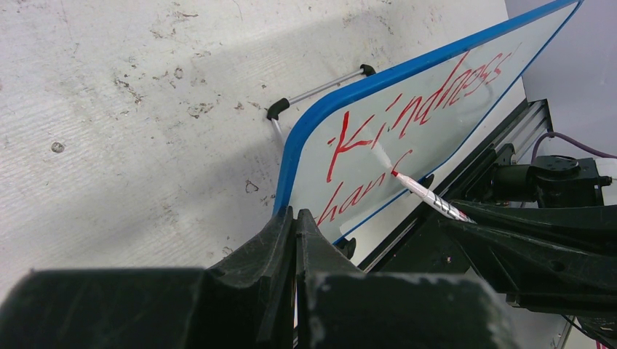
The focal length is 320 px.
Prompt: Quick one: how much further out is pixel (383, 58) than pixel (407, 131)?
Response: 20.2 cm

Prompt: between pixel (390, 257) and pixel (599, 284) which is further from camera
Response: Pixel (390, 257)

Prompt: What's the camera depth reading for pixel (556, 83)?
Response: 65.6 cm

